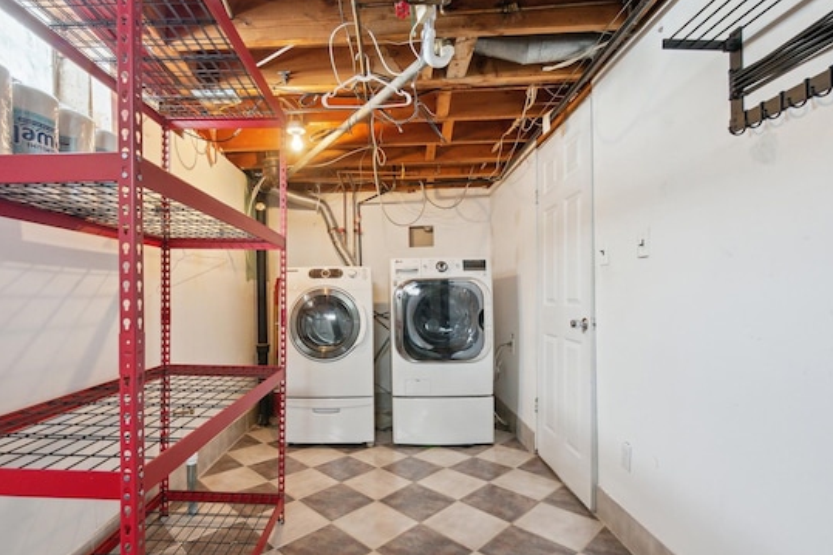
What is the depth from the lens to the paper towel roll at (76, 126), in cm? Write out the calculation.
Opposite edges: (64, 106), (64, 153)
Actual span across the line of sight: about 11.6 cm
Span in the image = 153 - 106 = 47 px
Focal length: about 400 px
Distance from the camera = focal length * actual span / span in the image = 400 * 11.6 / 47 = 98.7 cm
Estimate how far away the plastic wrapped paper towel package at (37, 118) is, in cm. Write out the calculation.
Opposite edges: (33, 87), (32, 153)
Actual span across the line of sight: about 14.1 cm
Span in the image = sqrt((33 - 32)^2 + (153 - 87)^2) = 66 px
Distance from the camera = focal length * actual span / span in the image = 400 * 14.1 / 66 = 85.5 cm
